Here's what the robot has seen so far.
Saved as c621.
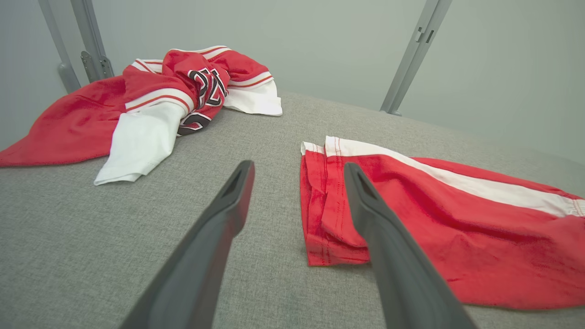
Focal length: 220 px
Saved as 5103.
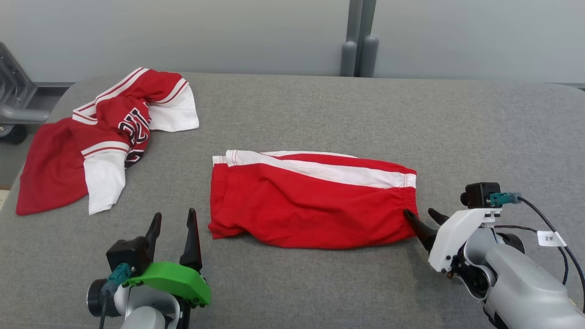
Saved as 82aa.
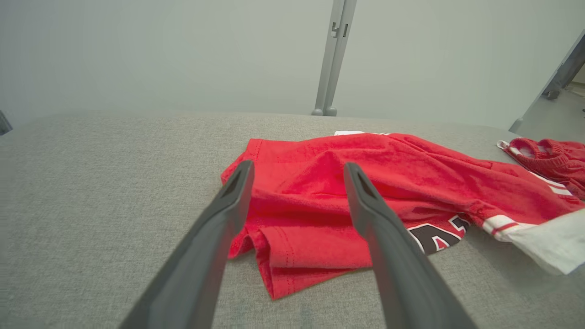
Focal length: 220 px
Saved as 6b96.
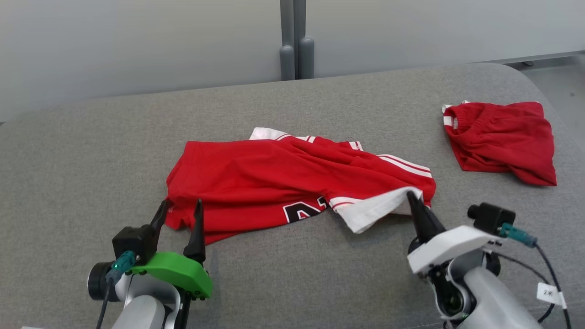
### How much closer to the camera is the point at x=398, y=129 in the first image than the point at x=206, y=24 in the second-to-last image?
0.18 m

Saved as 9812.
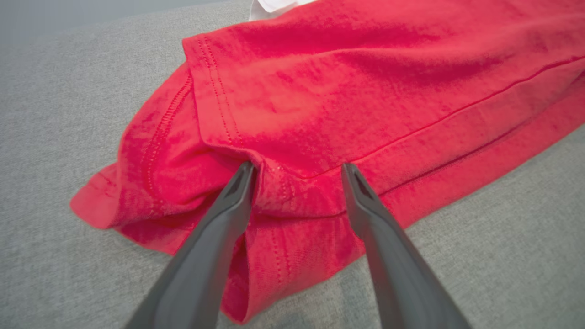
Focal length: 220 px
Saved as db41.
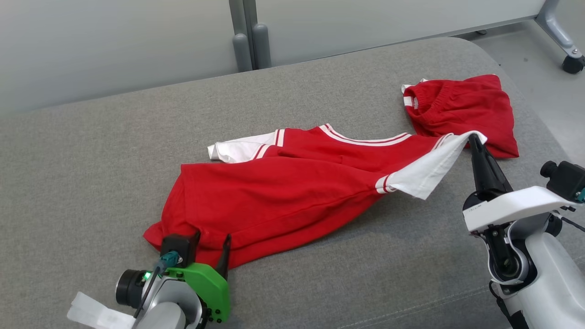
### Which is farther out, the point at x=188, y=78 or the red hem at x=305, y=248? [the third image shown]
the point at x=188, y=78

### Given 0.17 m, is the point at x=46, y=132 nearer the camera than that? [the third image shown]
no

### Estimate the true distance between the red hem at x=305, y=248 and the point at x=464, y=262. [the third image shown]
about 0.16 m

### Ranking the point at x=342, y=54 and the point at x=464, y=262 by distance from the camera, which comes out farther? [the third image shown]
the point at x=342, y=54

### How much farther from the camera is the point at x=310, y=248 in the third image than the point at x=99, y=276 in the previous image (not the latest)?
0.07 m

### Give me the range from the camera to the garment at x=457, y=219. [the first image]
about 0.19 m

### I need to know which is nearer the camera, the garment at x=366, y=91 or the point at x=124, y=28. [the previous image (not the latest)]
the garment at x=366, y=91

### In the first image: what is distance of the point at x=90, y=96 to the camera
about 0.27 m

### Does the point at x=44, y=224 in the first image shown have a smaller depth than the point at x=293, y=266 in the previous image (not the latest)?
no

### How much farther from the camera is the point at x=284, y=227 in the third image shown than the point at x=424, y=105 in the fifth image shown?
0.04 m

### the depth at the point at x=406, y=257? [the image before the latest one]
about 0.06 m

